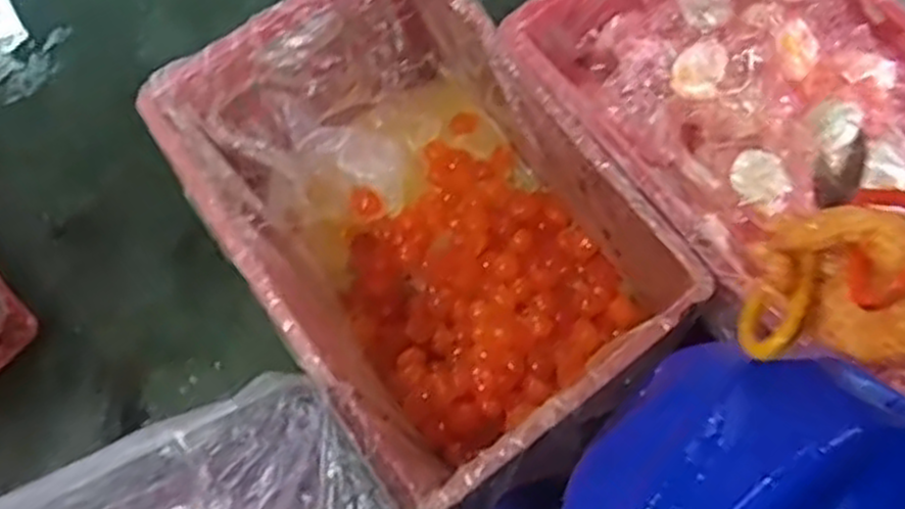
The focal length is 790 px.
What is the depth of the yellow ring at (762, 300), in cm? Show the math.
Endpoints: (806, 252), (759, 361)
Physical span ≈ 7.1 cm
Apparent span = √((806 − 759)² + (361 − 252)²) = 119 px
Distance from the camera = focal length × physical span / apparent span = 790 × 7.1 / 119 = 47.1 cm
